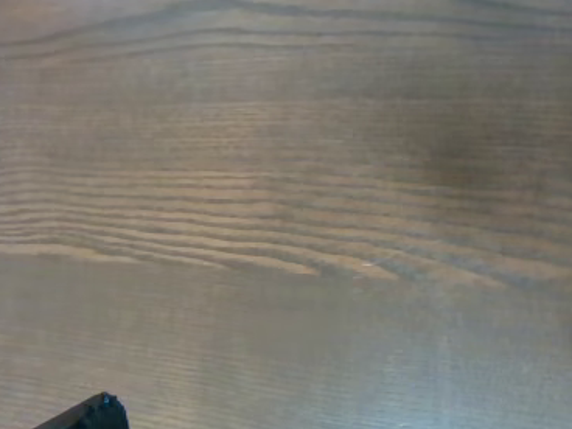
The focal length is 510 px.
Need to know the nearer one: point column 78, row 190 or point column 465, row 73.
Answer:
Point column 465, row 73
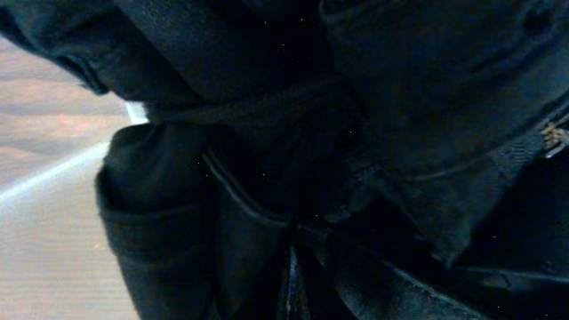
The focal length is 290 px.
Need to know the nearer one: point column 214, row 116 or point column 69, row 209.
Answer:
Point column 214, row 116
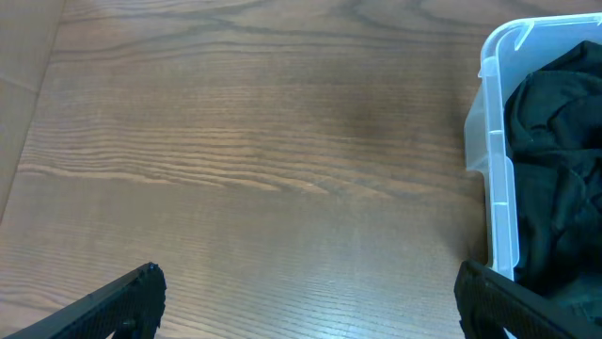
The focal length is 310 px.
Need to know the nearer one: point column 297, row 81 or point column 109, row 34.
Answer:
Point column 297, row 81
